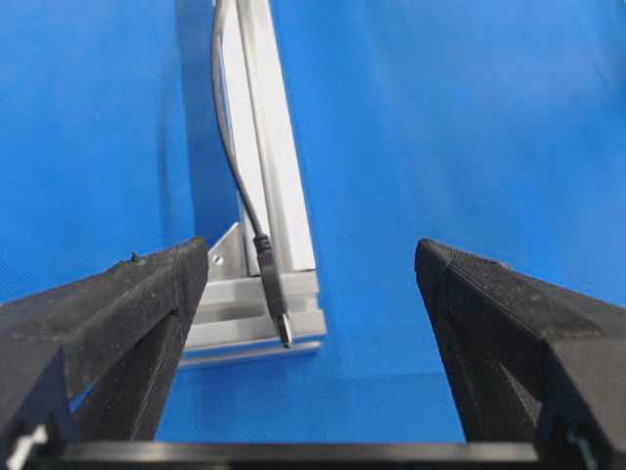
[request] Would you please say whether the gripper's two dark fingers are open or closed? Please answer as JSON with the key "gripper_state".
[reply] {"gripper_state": "open"}
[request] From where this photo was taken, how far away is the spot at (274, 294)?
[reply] around 11 in
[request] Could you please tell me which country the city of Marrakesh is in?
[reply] Marrakesh is in Morocco.
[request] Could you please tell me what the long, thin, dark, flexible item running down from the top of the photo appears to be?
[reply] It appears to be a dark cable or wire with a thicker sleeve near its lower end.
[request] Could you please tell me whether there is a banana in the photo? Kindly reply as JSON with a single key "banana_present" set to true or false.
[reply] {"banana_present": false}
